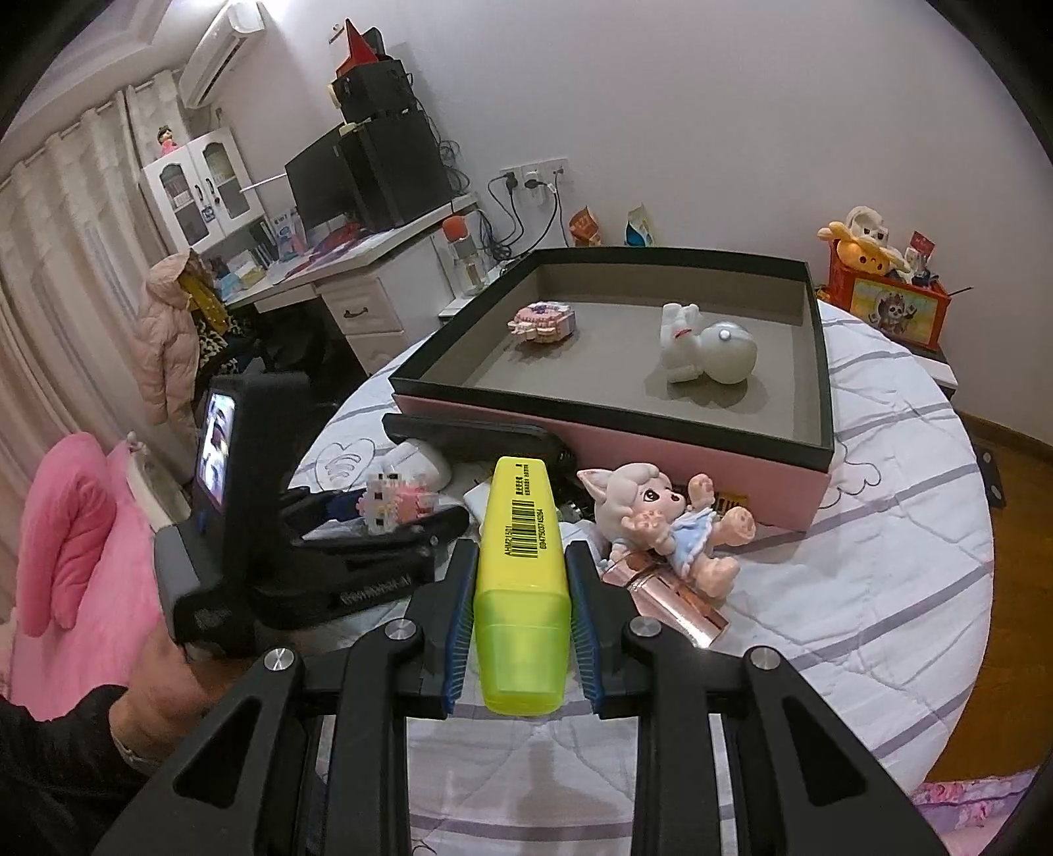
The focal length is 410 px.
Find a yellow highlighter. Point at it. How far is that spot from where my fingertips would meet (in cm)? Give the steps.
Where the fingertips would meet: at (521, 563), depth ≈ 12.9 cm
Yellow highlighter: at (520, 604), depth ≈ 9.3 cm
Ahead = object depth - fingertip depth = 9.3 - 12.9 = -3.6 cm
Right of the fingertips ≈ 0.0 cm
Down from the fingertips ≈ 0.0 cm
Straight-line distance = √(ahead² + right² + down²) = √((-3.6)² + 0.0² + 0.0²) = 3.6 cm
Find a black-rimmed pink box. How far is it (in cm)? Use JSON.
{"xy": [762, 435], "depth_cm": 15.6}
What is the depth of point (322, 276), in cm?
105.0
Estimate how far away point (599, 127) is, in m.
0.868
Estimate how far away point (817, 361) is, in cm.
19.7
